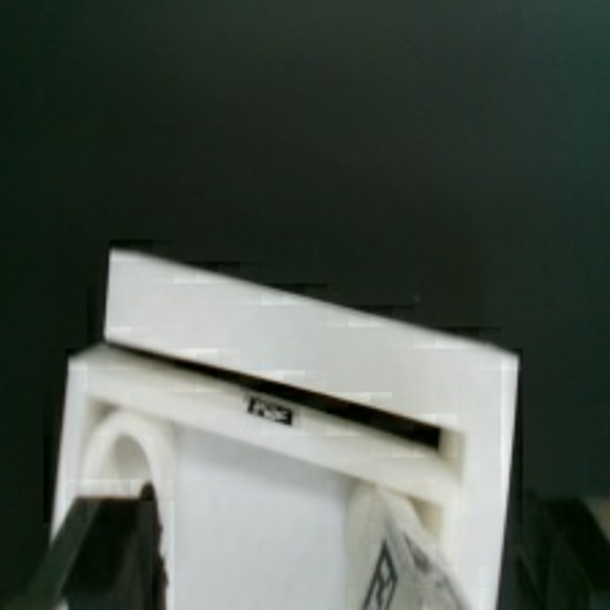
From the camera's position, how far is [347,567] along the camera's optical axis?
0.683 ft

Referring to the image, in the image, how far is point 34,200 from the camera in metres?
0.202

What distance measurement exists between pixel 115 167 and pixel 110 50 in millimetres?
31

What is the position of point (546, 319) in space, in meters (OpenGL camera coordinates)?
(0.116, -0.005, -0.213)

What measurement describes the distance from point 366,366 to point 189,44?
118mm

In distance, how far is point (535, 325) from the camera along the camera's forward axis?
0.213 metres

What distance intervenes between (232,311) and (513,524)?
0.151m

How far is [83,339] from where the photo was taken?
8.00 inches

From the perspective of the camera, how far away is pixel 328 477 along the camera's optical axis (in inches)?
8.17

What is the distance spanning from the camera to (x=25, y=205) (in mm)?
201

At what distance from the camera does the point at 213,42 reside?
0.668ft

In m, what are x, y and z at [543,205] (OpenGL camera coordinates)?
(0.115, 0.026, -0.212)

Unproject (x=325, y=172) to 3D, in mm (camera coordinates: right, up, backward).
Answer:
(8, 35, -207)

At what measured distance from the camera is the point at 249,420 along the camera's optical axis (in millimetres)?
183

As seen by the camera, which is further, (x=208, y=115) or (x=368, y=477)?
(x=208, y=115)

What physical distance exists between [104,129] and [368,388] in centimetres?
13.9

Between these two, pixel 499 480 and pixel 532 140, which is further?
pixel 532 140

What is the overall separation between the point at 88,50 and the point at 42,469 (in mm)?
113

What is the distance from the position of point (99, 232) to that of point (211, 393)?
0.230 ft

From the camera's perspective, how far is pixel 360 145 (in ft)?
0.681
